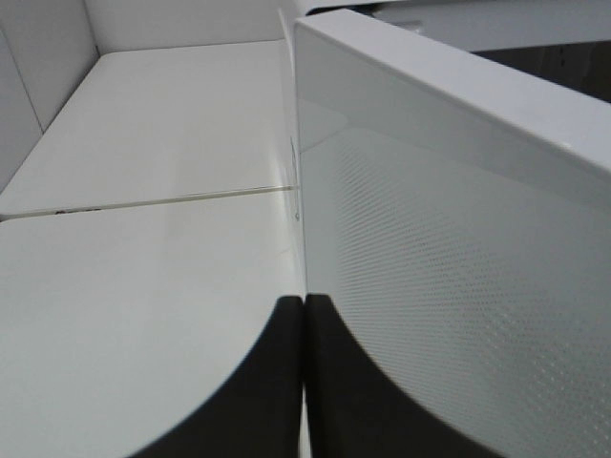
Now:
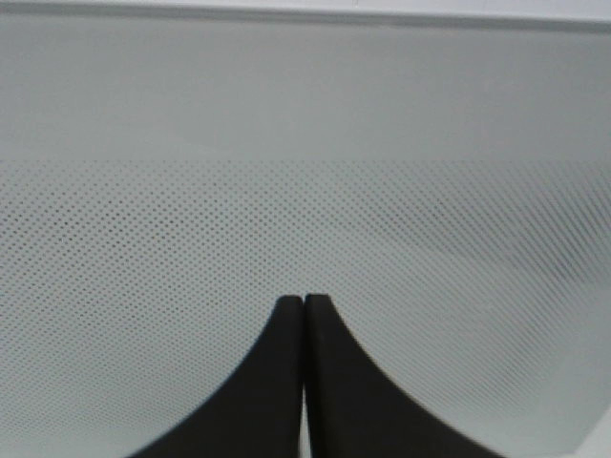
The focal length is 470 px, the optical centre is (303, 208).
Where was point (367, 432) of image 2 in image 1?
on the gripper
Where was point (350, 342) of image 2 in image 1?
on the gripper
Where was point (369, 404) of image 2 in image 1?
on the gripper
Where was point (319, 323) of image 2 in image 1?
on the gripper
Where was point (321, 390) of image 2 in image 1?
on the gripper
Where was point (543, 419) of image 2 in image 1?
out of view
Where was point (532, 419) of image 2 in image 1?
out of view
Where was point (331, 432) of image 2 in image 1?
on the gripper
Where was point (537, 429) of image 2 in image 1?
out of view
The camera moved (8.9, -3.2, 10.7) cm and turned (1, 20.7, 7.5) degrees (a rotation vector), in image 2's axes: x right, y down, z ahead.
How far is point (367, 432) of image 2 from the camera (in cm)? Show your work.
Same point in image 1: it moves with the camera, so can't triangulate
Estimated depth ~ 6.3 cm
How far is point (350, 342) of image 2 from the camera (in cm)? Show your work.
Same point in image 1: it moves with the camera, so can't triangulate
Estimated depth ~ 9.3 cm
